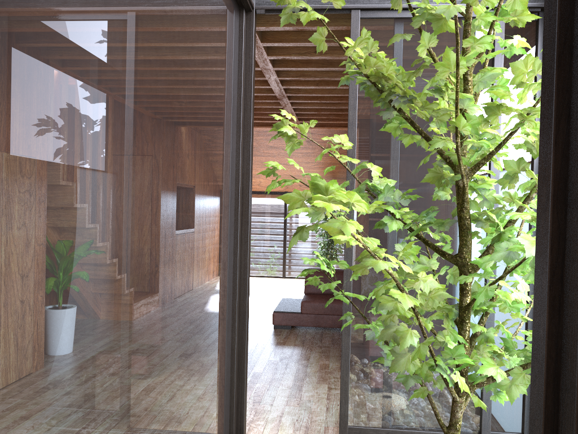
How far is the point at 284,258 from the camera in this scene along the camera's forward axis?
29.5 ft

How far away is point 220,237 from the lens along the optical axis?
2322mm

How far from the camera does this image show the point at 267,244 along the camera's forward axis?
29.7ft

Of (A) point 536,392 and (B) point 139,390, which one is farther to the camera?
(B) point 139,390

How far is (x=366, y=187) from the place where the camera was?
1.86 m

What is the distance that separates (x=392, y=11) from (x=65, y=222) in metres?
2.12

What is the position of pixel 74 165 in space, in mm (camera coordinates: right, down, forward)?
(-462, -113, 1040)

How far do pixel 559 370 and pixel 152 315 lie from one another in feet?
3.91

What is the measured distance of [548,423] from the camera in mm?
561

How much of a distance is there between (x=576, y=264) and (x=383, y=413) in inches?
91.0

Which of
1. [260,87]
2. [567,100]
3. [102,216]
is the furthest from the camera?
[260,87]

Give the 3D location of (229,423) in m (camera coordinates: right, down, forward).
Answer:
(-0.35, 1.06, 2.61)

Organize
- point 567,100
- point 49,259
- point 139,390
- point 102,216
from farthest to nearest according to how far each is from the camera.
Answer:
point 139,390
point 102,216
point 49,259
point 567,100

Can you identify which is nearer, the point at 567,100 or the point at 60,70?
the point at 567,100

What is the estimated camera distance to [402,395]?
8.54 feet

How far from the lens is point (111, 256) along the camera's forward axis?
4.00ft

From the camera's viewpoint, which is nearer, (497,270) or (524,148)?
(524,148)

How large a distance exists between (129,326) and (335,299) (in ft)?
13.1

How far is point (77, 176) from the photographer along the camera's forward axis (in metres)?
1.05

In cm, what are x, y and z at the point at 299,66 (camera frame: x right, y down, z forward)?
(2, -114, 374)

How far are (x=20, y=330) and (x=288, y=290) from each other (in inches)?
271

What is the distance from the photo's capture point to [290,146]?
2.11 m

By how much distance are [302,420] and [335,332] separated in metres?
2.18
